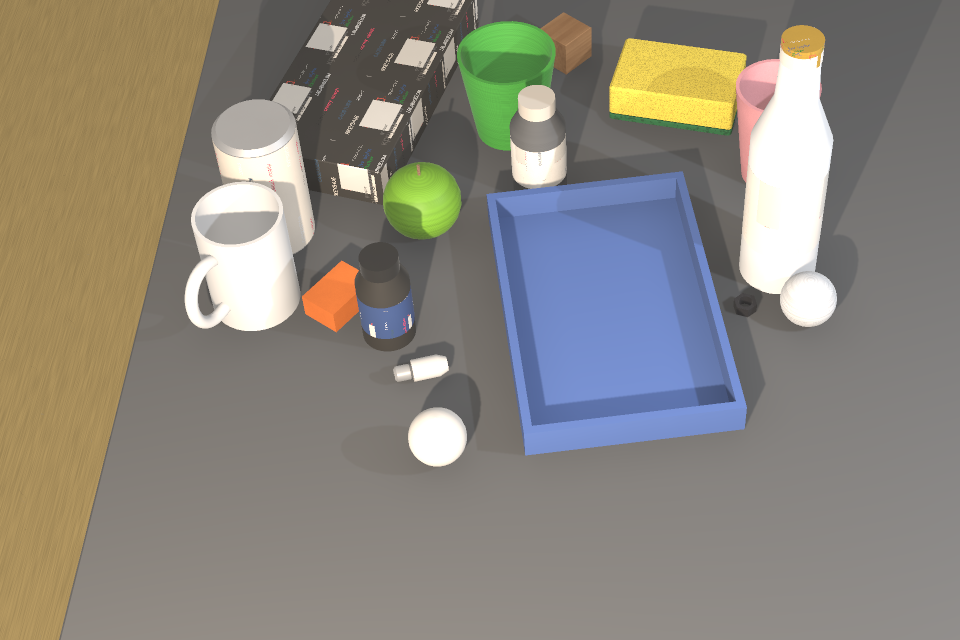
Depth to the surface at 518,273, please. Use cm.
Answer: 133
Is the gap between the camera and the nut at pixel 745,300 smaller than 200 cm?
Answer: yep
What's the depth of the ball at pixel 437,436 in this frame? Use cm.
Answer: 118
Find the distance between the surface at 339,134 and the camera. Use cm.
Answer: 139
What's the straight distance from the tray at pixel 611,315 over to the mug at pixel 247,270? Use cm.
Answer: 28
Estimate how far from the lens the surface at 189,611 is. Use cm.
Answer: 114
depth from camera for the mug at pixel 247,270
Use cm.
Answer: 126
